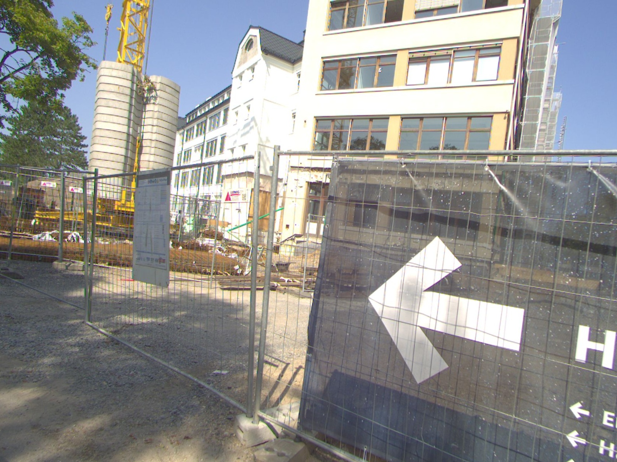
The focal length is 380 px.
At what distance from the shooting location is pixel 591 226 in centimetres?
181

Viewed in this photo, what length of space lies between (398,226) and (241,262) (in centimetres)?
1071

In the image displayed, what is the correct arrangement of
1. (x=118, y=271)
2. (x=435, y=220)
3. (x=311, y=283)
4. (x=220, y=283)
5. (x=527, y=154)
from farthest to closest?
(x=311, y=283), (x=118, y=271), (x=220, y=283), (x=435, y=220), (x=527, y=154)

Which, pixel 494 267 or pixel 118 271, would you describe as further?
pixel 118 271

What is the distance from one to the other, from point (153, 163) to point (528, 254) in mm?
15941

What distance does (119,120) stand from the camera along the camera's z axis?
15040mm

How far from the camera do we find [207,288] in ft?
28.9

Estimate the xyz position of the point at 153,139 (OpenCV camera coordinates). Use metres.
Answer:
(-6.26, -3.58, 15.83)

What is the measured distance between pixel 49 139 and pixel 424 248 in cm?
7861

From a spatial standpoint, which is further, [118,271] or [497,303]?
[118,271]

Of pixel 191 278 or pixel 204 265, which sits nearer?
pixel 191 278

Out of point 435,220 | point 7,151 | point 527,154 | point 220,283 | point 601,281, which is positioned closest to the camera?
point 601,281

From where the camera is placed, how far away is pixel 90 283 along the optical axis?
767 centimetres

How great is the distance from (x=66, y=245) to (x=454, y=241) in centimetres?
1118

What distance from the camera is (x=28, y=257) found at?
9.27m

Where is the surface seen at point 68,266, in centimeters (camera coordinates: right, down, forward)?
(-538, 77, 878)

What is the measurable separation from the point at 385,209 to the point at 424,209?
234 mm

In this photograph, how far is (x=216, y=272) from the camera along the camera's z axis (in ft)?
36.3

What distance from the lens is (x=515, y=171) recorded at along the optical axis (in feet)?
6.63

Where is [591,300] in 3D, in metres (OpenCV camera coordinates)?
(1.33, 0.32, 1.73)

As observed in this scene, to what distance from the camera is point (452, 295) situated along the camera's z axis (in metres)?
2.10

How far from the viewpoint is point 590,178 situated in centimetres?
182

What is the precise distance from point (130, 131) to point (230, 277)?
828 cm
